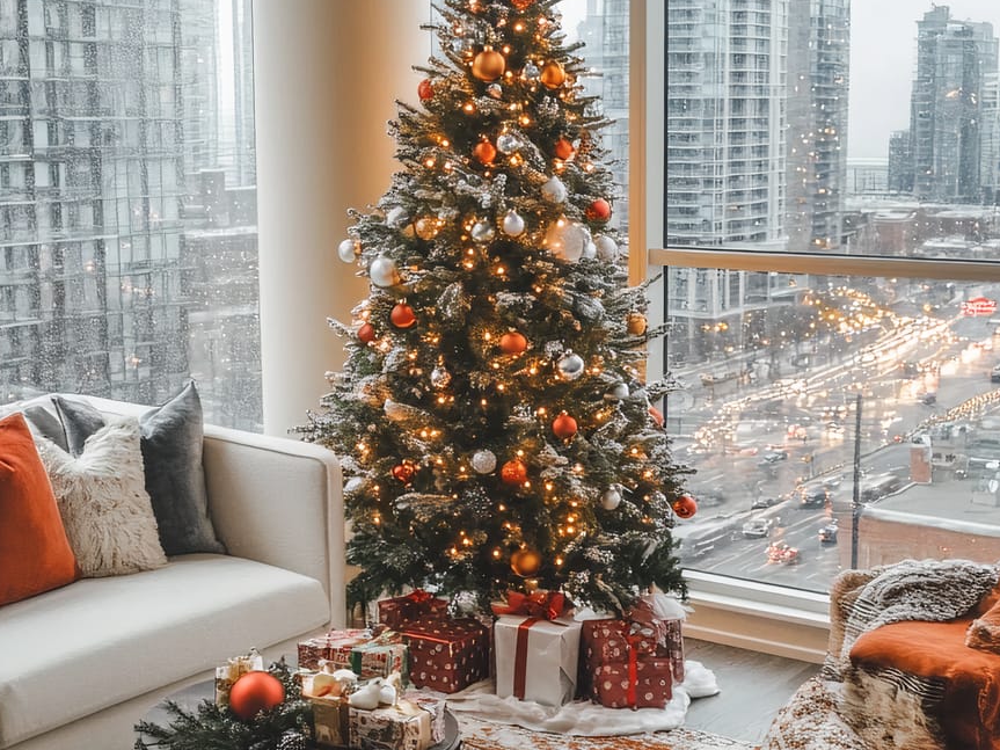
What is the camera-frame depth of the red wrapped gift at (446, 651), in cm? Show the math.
Edges: (408, 656), (490, 656)
Real size across the view ~ 26.3 cm
Size in pixels = 490 - 408 = 82 px
Focal length ~ 1400 px
Depth = focal length * real size / size in pixels = 1400 * 26.3 / 82 = 449.0 cm
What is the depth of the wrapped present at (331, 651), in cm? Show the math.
Edges: (297, 645), (365, 638)
Real size across the view ~ 15.7 cm
Size in pixels = sqrt((365 - 297)**2 + (645 - 638)**2) = 68 px
Depth = focal length * real size / size in pixels = 1400 * 15.7 / 68 = 323.2 cm
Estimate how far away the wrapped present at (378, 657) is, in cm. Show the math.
Edges: (349, 657), (407, 657)
Real size across the view ~ 12.9 cm
Size in pixels = 407 - 349 = 58 px
Depth = focal length * real size / size in pixels = 1400 * 12.9 / 58 = 311.4 cm
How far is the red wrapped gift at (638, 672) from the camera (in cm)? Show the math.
Edges: (592, 676), (673, 676)
Real size across the view ~ 24.9 cm
Size in pixels = 673 - 592 = 81 px
Depth = focal length * real size / size in pixels = 1400 * 24.9 / 81 = 430.4 cm
